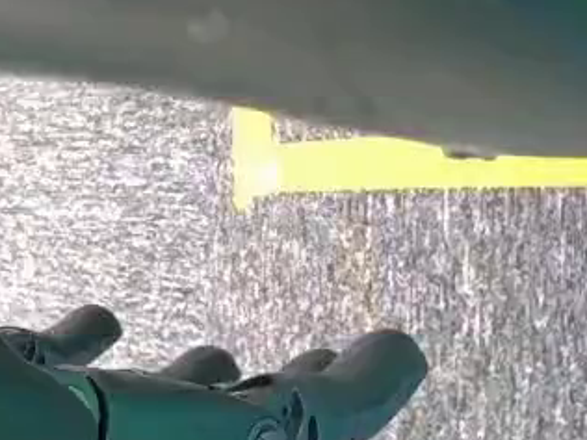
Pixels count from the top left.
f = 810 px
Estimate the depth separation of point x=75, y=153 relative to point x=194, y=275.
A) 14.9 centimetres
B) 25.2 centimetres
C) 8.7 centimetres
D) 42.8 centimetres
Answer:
A)
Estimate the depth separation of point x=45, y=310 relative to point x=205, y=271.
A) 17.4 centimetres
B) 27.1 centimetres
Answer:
A)
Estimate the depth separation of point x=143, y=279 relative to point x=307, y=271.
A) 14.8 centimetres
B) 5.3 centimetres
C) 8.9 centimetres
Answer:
A)
